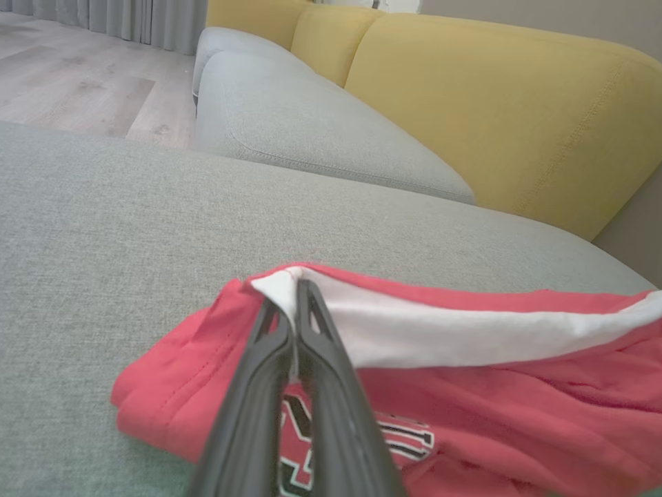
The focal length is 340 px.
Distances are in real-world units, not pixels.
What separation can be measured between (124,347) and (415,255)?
223 millimetres

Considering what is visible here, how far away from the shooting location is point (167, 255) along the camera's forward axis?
0.615 feet

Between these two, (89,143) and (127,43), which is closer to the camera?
(89,143)

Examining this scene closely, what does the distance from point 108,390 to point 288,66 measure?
4.415ft

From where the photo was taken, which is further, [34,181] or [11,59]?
[11,59]

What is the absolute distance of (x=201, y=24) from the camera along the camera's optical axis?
293.5 centimetres

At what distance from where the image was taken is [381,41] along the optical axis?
1.333 meters

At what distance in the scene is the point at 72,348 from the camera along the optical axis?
126 mm

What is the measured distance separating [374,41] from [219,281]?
1480 mm

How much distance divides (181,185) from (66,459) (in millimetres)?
207

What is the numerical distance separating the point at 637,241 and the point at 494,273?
0.735 meters

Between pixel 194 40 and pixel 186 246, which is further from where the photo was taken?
pixel 194 40

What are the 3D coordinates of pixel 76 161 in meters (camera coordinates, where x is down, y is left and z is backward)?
(-0.070, 0.201, -0.246)

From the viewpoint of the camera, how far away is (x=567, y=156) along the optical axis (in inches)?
27.42

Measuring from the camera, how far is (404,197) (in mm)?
421

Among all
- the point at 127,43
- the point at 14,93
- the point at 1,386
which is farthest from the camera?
the point at 127,43

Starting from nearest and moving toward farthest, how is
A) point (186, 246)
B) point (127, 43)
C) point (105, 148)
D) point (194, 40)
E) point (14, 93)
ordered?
point (186, 246) < point (105, 148) < point (14, 93) < point (127, 43) < point (194, 40)

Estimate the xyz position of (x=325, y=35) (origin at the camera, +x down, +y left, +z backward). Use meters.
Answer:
(-1.155, 0.034, -1.864)

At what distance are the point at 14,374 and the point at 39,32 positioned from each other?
3152 mm

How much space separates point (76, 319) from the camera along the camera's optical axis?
0.136m

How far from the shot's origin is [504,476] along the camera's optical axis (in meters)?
0.139

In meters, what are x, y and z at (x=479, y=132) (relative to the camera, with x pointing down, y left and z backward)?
(-0.275, -0.350, -0.848)

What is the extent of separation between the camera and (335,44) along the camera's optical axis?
1719 mm
